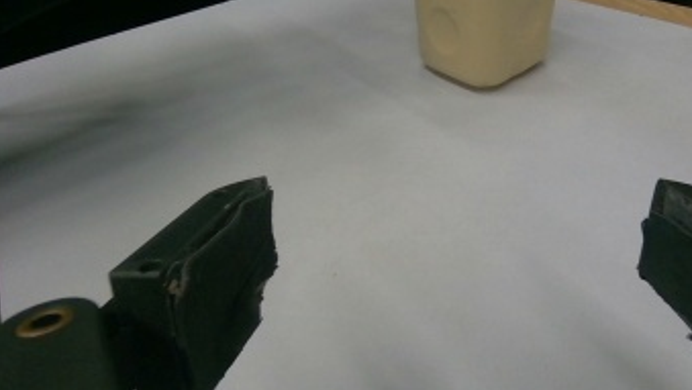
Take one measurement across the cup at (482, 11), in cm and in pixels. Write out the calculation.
Real size ≈ 9.6 cm
Edge pixels: (417, 11), (552, 11)
Apparent size = 552 − 417 = 135 px
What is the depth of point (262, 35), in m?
0.447
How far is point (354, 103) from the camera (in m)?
0.330
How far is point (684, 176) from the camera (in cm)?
24.0
